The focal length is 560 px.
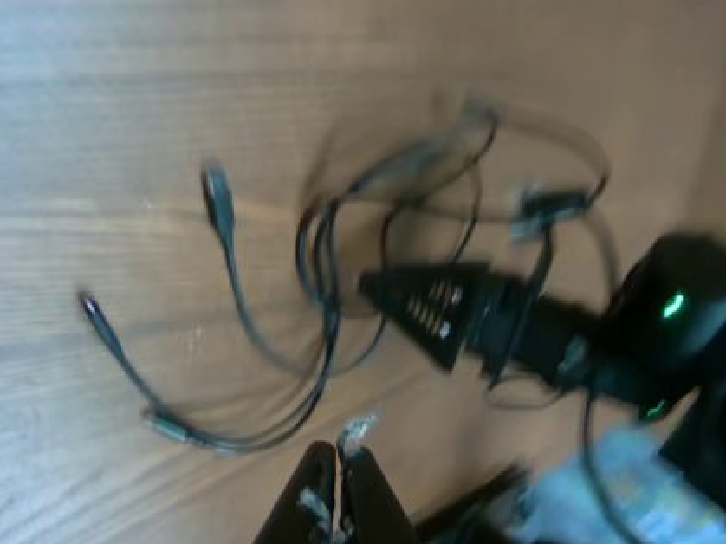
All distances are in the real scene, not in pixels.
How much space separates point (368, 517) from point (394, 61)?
40.3 centimetres

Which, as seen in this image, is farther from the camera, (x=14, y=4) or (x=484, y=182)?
(x=484, y=182)

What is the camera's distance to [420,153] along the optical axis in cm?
47.4

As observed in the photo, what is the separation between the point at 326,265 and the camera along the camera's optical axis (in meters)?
0.431

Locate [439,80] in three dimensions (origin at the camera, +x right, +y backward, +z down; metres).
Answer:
(0.063, -0.467, -0.159)

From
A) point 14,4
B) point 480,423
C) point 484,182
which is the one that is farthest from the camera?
point 480,423

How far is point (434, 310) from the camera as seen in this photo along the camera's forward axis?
35.8 centimetres

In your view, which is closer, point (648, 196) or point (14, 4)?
point (14, 4)

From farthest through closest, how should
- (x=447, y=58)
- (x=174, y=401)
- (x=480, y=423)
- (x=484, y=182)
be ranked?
(x=480, y=423) → (x=484, y=182) → (x=447, y=58) → (x=174, y=401)

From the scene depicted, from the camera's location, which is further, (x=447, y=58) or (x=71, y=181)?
(x=447, y=58)

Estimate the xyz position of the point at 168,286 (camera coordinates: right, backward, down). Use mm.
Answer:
(-118, -338, 9)

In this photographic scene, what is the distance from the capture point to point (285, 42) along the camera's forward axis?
0.351 m

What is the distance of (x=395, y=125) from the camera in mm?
444

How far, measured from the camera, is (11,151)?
0.258 metres

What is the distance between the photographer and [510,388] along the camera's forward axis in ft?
2.368

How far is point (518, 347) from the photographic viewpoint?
14.54 inches

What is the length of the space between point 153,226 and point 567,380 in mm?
275

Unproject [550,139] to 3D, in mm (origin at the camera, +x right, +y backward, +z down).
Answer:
(207, -629, -147)

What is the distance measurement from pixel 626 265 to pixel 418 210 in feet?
1.847

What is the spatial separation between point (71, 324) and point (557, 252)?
57.7 centimetres

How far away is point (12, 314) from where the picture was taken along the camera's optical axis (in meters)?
0.278

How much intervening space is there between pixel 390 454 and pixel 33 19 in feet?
1.533

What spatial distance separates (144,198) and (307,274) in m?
0.140
